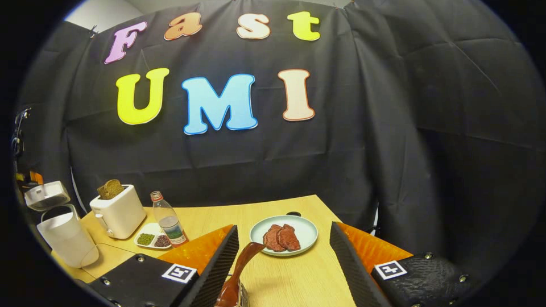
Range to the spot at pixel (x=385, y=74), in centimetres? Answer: 74.8 centimetres or so.
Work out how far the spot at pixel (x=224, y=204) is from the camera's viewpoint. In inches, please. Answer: It's about 35.3 inches away.
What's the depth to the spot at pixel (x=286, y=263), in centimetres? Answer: About 37.8 centimetres.
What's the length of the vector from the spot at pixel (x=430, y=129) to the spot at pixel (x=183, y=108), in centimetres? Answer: About 114.6 centimetres, straight-line.
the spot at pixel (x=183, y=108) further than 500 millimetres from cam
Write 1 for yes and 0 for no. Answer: 1
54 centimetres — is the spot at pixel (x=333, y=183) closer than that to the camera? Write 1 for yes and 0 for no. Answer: 0
